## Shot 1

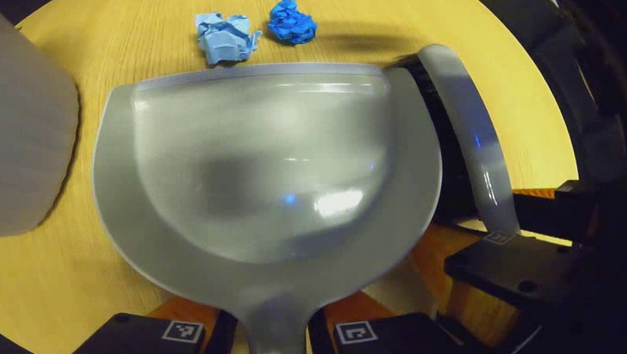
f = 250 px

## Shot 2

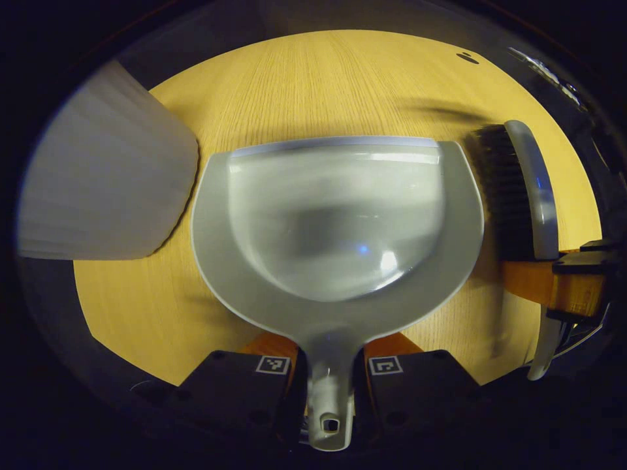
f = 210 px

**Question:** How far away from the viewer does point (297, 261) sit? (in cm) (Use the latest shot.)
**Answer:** 13.6 cm

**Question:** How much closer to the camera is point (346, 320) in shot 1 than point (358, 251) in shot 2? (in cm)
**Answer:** 4.7 cm

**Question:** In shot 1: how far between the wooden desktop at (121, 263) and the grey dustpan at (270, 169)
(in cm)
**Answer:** 13.6 cm

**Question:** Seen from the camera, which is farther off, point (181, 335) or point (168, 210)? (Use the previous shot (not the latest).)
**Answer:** point (168, 210)

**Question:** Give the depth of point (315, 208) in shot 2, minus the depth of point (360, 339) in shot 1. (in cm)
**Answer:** 6.9 cm

